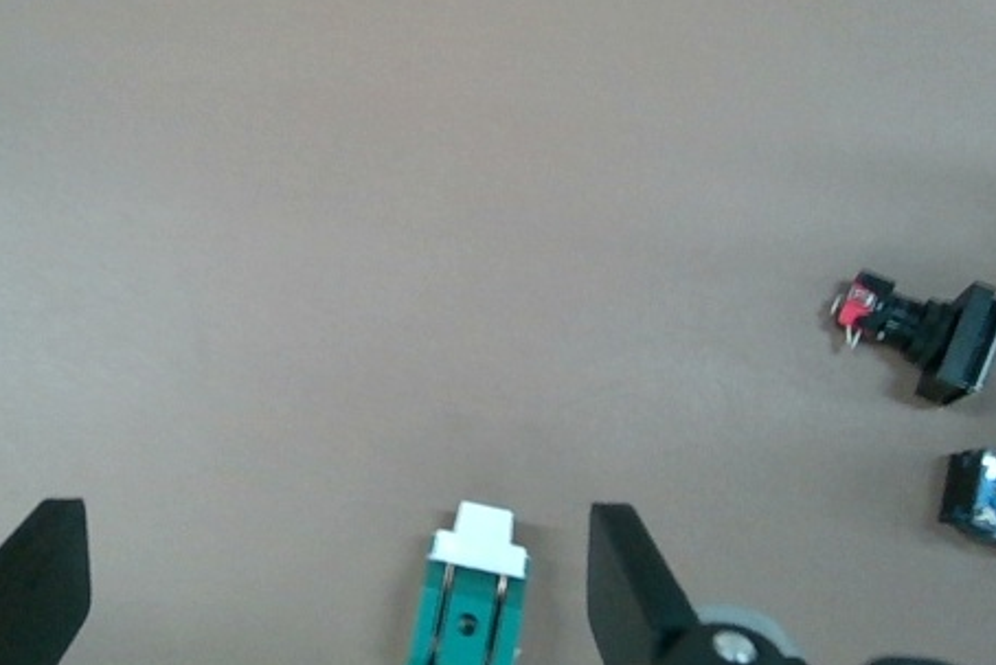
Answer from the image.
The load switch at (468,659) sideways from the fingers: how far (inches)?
1.6 in right
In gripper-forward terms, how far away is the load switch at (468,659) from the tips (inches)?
~6.5 in
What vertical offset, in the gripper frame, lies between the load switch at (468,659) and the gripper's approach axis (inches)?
4.9 in down
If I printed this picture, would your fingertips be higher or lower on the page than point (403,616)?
higher
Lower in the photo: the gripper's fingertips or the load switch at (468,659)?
the load switch at (468,659)
